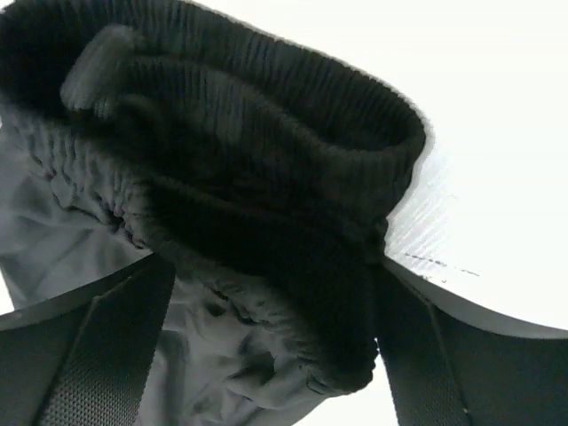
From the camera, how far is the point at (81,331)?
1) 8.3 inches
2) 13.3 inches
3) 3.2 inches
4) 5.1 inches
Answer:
3) 3.2 inches
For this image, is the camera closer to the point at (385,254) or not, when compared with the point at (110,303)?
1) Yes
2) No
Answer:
2) No
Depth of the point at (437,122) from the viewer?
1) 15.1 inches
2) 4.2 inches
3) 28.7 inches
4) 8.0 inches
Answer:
2) 4.2 inches
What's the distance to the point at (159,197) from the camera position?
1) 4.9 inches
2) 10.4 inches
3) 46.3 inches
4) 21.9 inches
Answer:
1) 4.9 inches
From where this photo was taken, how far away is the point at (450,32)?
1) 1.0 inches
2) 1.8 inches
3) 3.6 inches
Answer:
3) 3.6 inches
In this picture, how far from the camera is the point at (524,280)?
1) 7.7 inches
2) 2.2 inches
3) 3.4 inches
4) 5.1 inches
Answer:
4) 5.1 inches
